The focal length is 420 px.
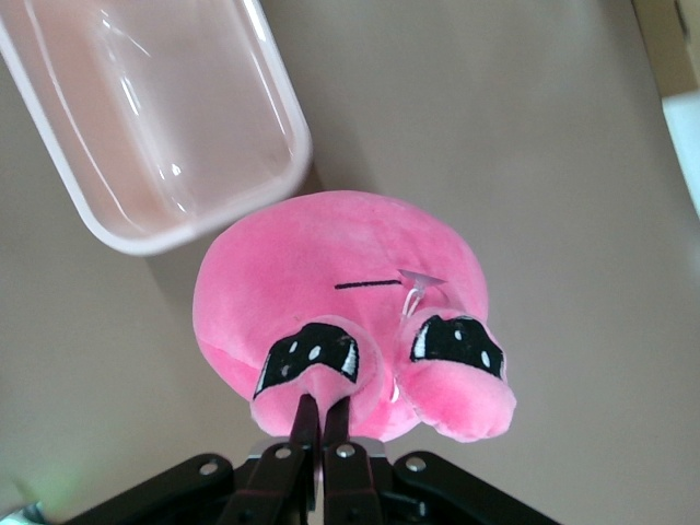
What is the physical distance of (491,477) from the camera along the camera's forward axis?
58.1 centimetres

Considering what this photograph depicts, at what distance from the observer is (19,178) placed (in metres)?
0.544

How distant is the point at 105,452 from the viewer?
58.8cm

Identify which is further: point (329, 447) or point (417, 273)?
point (417, 273)

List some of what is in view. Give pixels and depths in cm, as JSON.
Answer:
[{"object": "hot-pink toy", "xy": [340, 264], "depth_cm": 21.5}]

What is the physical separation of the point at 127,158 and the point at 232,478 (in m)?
0.499

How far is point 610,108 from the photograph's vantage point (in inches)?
20.47

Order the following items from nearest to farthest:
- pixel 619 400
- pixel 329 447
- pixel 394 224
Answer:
1. pixel 329 447
2. pixel 394 224
3. pixel 619 400

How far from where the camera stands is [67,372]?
1.887ft

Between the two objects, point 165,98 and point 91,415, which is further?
point 91,415

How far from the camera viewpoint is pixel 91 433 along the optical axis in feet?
1.920

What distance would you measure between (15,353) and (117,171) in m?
0.314

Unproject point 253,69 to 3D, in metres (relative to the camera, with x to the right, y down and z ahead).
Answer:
(-0.123, -0.242, 0.522)

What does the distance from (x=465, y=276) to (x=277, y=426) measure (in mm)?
115

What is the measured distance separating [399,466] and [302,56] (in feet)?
1.699

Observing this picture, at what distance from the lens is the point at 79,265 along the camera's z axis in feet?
1.823

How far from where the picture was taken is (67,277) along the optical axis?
1.832ft

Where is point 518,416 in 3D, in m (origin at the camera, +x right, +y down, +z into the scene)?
(0.225, 0.206, 0.569)
